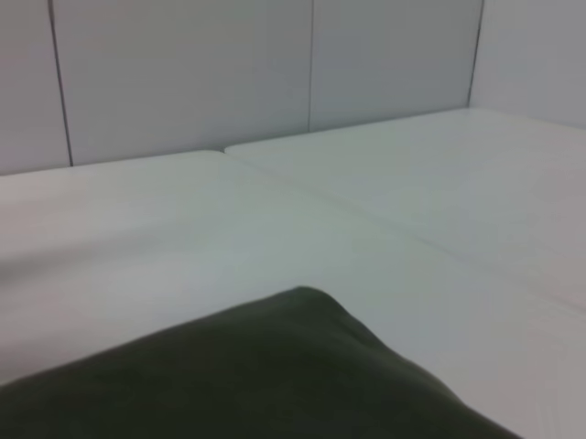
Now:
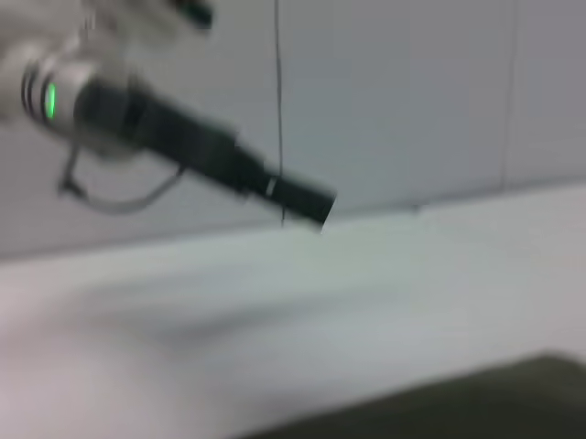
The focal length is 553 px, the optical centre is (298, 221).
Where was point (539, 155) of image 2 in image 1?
[349, 70]
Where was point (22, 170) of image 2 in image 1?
out of view
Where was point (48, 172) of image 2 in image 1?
out of view
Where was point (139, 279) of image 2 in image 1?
out of view
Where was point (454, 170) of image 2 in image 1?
[265, 85]
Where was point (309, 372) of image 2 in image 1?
[70, 311]
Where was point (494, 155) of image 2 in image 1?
[306, 69]
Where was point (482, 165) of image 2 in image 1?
[294, 80]
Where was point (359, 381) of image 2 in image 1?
[124, 316]
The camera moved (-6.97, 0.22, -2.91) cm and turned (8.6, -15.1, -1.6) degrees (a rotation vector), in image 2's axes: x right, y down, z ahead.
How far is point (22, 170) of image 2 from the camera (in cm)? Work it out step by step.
Same point in image 1: out of view, so can't triangulate
Estimated depth ≈ 70.1 cm
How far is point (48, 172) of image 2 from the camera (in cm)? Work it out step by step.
Same point in image 1: out of view, so can't triangulate
Estimated depth ≈ 71.1 cm
